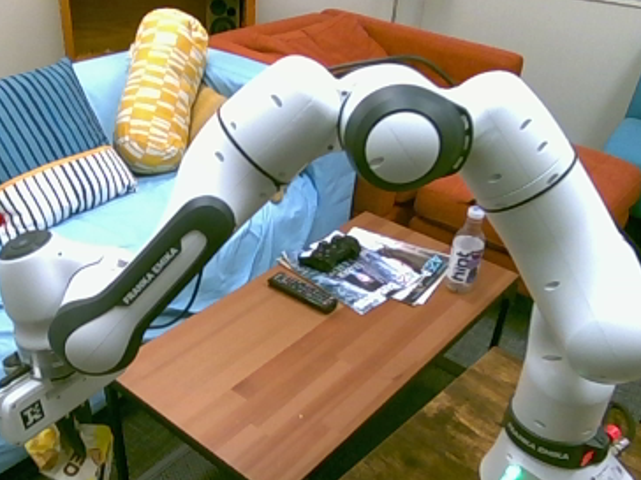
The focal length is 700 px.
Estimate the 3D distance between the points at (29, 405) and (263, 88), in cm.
49.3
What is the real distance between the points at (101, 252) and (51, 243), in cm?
6.0
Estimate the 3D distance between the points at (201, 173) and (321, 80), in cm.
15.5
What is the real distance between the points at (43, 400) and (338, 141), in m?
0.50
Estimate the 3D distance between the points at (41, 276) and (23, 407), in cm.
18.1
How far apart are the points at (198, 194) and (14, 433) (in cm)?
40.4
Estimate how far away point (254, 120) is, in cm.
71.8
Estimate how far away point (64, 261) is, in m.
0.83
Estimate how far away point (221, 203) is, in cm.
73.0
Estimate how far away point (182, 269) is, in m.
0.74
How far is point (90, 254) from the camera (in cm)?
84.3
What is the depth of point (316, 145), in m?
0.74
